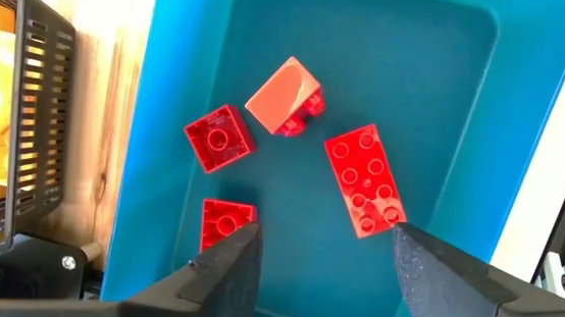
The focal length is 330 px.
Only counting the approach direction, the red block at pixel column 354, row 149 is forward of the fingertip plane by 8.6 cm.
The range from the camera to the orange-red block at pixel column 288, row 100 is 15.0 cm.
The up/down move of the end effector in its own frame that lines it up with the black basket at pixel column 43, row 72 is 5.0 cm up.
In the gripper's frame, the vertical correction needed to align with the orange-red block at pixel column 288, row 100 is 3.9 cm up.
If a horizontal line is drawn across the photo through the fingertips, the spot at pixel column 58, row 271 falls below it.
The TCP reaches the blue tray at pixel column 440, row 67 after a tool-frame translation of 7.5 cm to the right, 5.2 cm up and 12.2 cm forward.
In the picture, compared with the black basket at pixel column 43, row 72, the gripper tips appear lower.
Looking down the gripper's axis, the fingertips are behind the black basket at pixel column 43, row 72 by 11.1 cm.
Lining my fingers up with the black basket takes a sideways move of 16.7 cm to the left.
